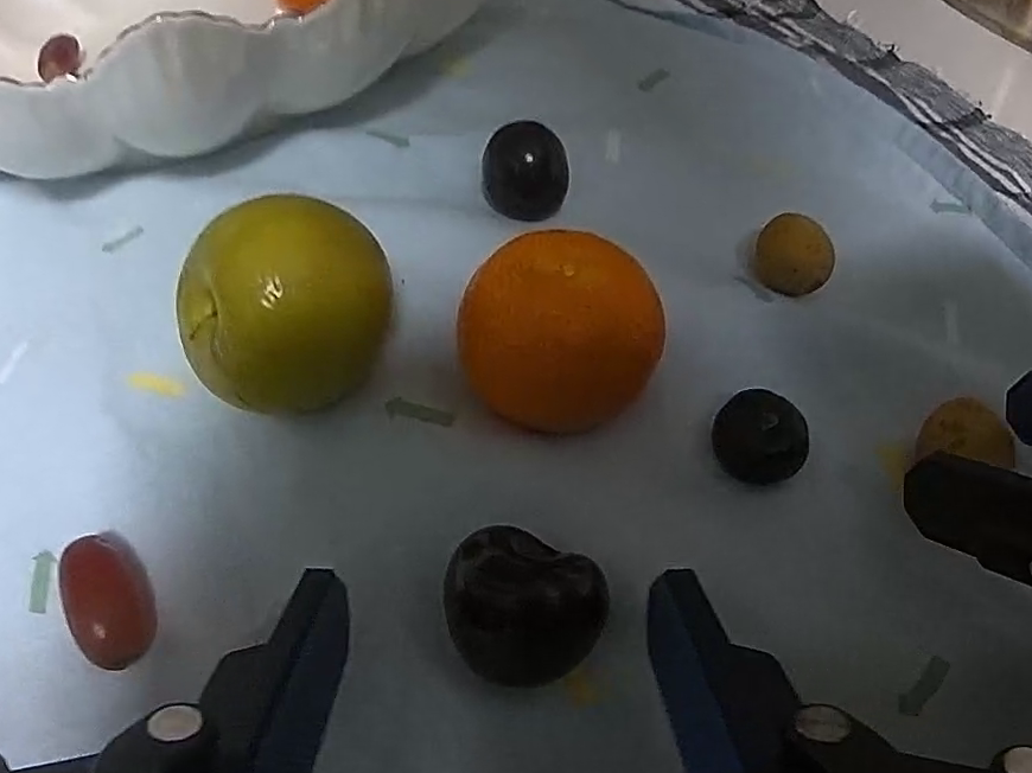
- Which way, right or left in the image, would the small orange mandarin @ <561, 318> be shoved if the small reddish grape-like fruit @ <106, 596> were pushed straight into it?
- right
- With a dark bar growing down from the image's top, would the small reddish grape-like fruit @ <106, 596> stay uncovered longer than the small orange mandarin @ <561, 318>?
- yes
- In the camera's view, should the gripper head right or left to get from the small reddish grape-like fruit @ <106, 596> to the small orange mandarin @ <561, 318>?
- right
